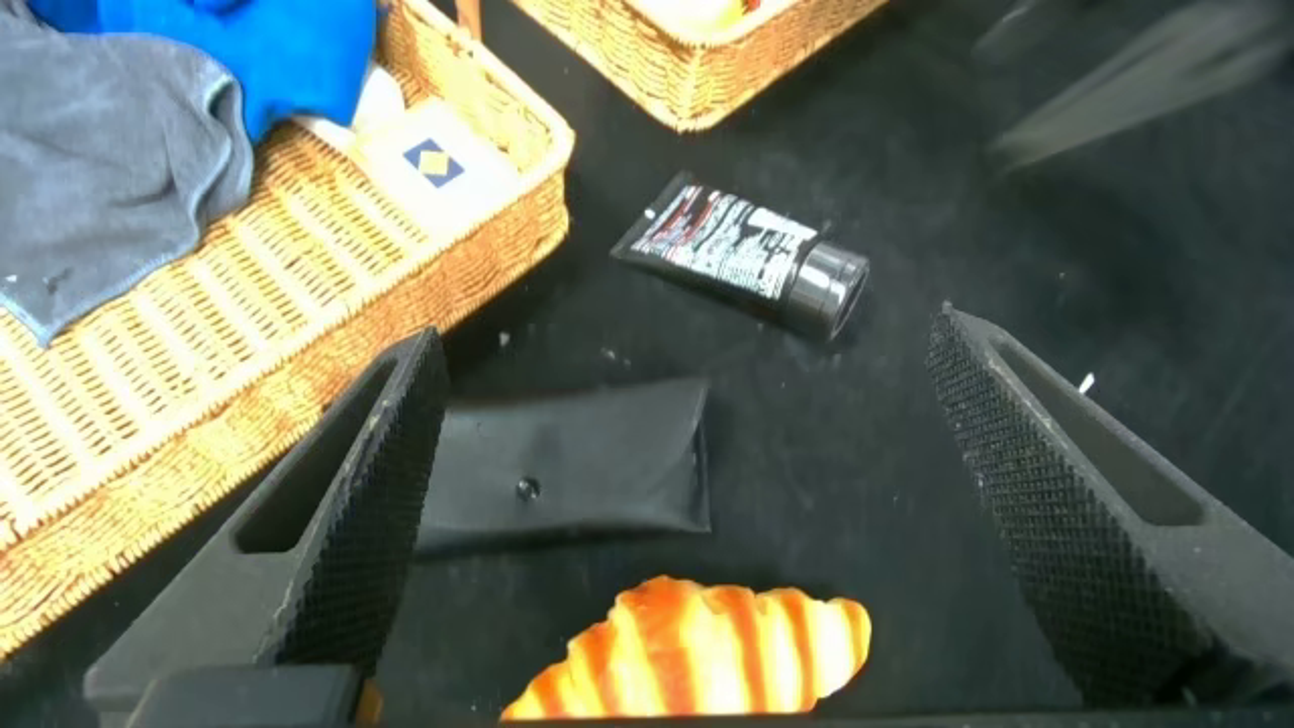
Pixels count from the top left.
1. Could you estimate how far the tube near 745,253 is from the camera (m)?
The camera is 0.340 metres from the tube near 745,253.
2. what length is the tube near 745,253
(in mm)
It's about 130 millimetres long.
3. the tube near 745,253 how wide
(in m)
I'd say 0.054 metres.
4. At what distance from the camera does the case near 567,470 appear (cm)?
28.2 centimetres, roughly.
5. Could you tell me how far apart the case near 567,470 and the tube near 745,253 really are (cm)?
approx 14.6 centimetres
